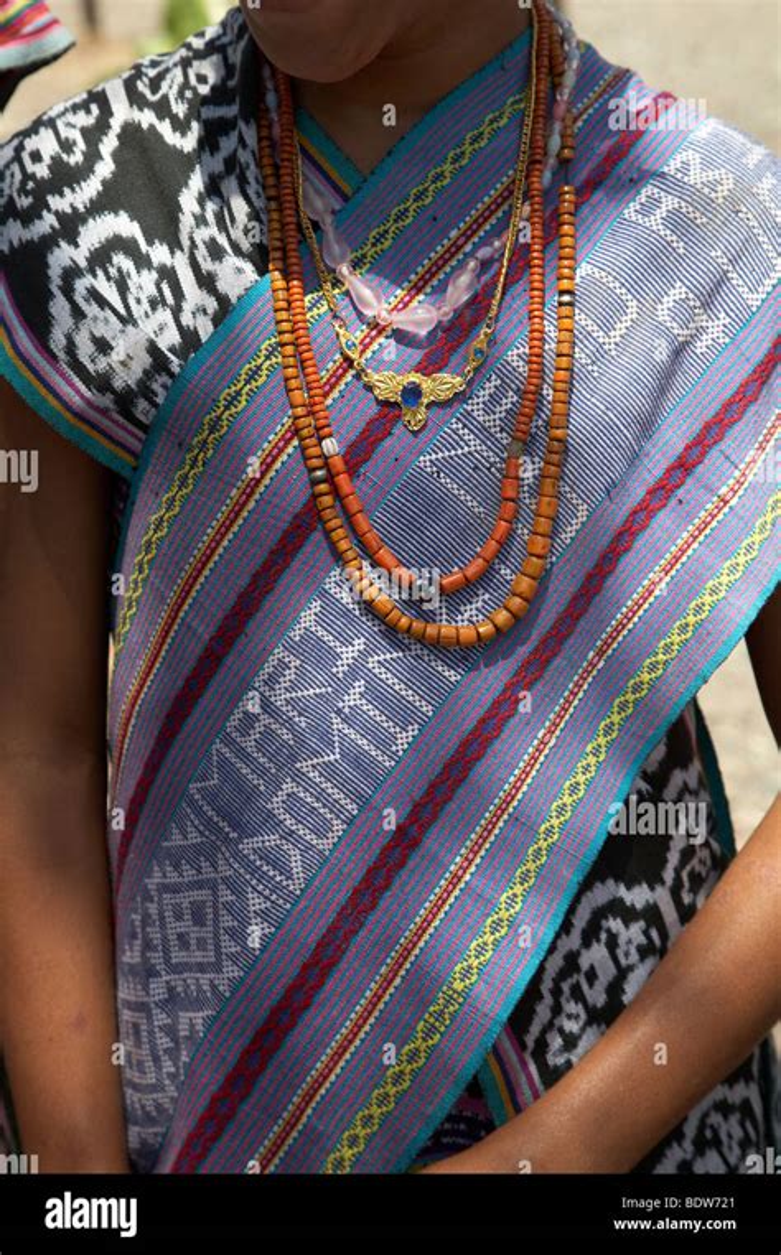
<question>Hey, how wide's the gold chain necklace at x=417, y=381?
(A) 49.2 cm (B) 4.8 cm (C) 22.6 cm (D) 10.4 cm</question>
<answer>D</answer>
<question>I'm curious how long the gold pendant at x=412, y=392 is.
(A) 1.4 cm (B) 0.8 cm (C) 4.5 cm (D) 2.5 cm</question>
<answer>C</answer>
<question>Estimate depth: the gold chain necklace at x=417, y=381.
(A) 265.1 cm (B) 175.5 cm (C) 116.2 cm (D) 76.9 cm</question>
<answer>C</answer>
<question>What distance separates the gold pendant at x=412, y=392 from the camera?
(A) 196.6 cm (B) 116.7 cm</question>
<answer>B</answer>
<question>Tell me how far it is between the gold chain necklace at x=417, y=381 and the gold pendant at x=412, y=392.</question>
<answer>0.7 cm.</answer>
